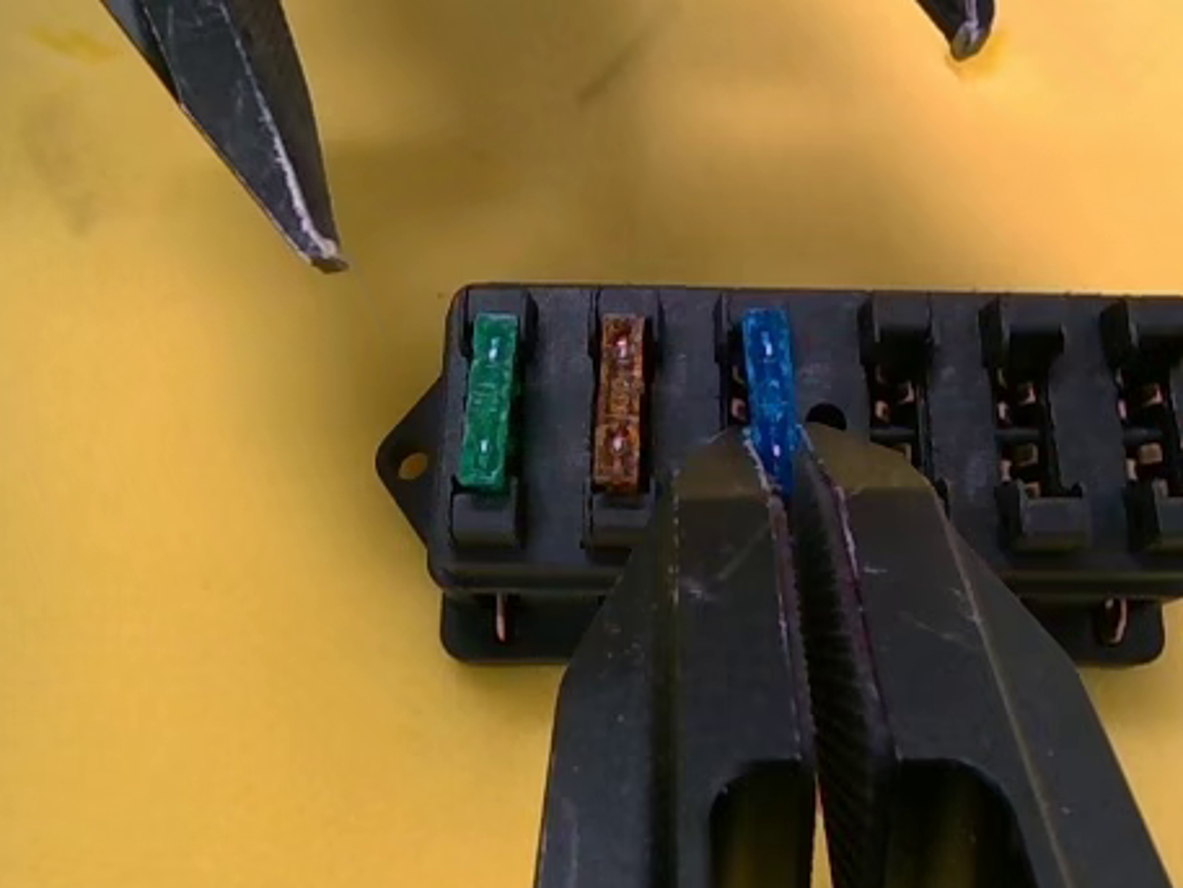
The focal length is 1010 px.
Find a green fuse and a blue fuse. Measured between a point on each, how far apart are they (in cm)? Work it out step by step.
Green fuse: at (493, 376), depth ~ 11.6 cm
Blue fuse: at (775, 428), depth ~ 10.6 cm
Gap across the image ~ 3.2 cm
Depth gap = 11.6 - 10.6 = 1.0 cm
Straight-line distance = sqrt(gap across the image**2 + depth gap**2) = sqrt(3.2**2 + 1.0**2) = 3.4 cm
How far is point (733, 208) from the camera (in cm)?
16.3
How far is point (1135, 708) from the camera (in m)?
0.134
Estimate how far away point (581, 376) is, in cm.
12.1
